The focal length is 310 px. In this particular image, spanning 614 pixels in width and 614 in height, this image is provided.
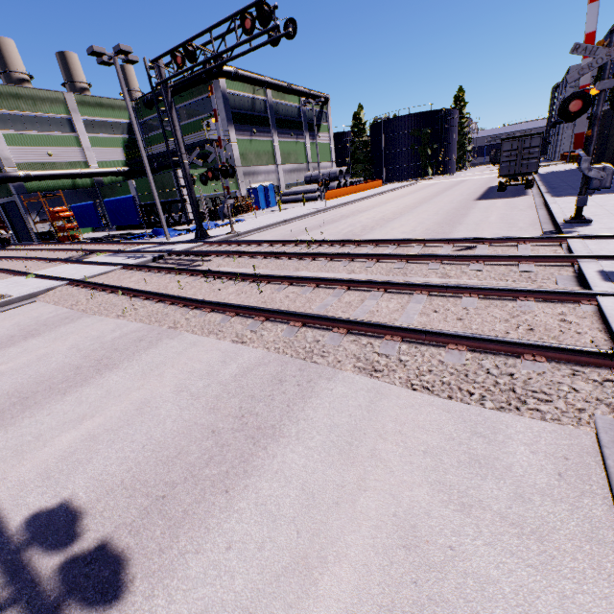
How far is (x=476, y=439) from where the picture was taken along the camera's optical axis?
317cm

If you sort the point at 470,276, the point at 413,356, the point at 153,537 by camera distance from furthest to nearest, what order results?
the point at 470,276 > the point at 413,356 > the point at 153,537

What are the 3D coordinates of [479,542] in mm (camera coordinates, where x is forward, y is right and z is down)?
(2322, 1303, 1782)

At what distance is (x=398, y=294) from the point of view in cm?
682

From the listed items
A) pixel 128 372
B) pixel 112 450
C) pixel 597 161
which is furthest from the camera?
pixel 597 161

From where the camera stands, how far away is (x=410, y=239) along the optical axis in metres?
10.7

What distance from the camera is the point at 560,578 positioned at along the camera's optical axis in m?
2.07

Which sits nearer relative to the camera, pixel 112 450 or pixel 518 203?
pixel 112 450

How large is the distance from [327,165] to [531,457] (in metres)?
56.1

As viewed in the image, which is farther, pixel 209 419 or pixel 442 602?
pixel 209 419

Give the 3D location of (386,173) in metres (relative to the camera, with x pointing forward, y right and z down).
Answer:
(67.88, 17.50, -29.59)

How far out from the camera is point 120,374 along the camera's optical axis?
5.32 metres

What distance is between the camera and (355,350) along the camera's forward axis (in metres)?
4.93

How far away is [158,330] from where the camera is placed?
6922 mm

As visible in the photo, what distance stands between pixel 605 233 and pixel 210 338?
10942 mm

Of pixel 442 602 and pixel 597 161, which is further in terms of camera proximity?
pixel 597 161

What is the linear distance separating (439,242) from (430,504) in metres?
9.16

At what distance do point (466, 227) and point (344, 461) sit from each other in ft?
41.9

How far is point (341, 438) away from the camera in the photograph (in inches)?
134

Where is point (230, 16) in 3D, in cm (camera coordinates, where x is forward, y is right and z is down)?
(1203, -299, -1137)

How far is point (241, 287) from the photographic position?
888 cm

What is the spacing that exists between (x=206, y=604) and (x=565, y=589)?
243 centimetres

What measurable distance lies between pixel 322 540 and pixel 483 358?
3.10 meters
